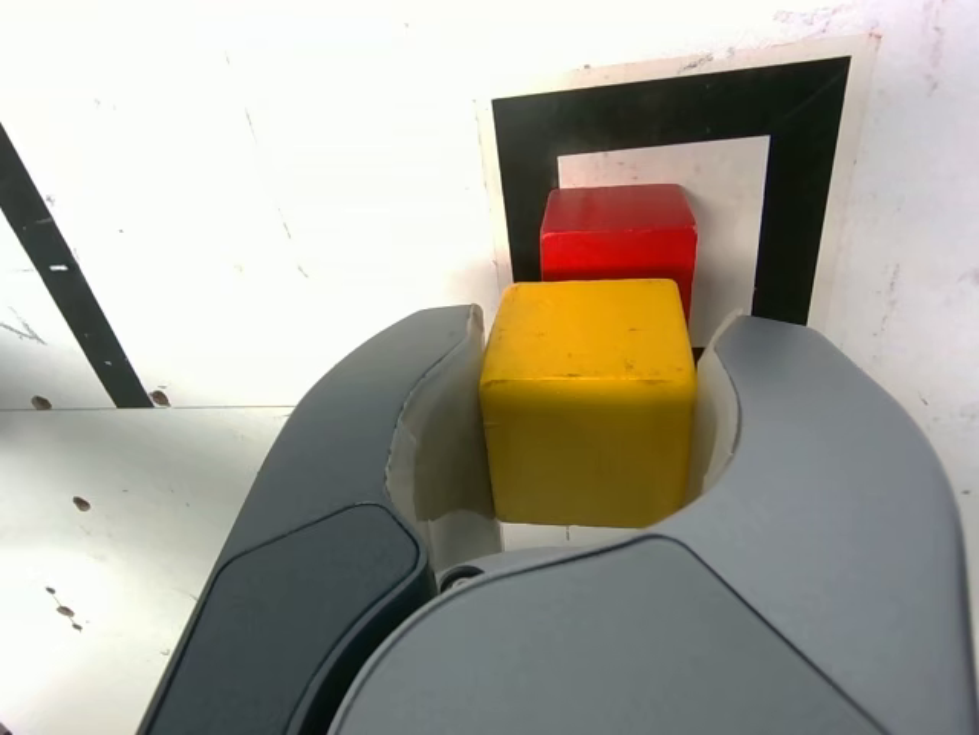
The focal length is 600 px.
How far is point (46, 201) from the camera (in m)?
0.219
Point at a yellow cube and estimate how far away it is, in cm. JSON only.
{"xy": [589, 378], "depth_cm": 10.9}
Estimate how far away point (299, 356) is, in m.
0.241
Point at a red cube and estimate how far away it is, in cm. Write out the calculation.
Pixel: (603, 233)
Endpoints: (542, 234), (694, 252)
Size in the image = sqrt((694 - 542)^2 + (252 - 234)^2) = 153 px
Actual size ≈ 3.9 cm
Distance = focal length * actual size / size in the image = 600 * 3.9 / 153 = 15.3 cm
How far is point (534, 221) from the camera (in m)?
0.196
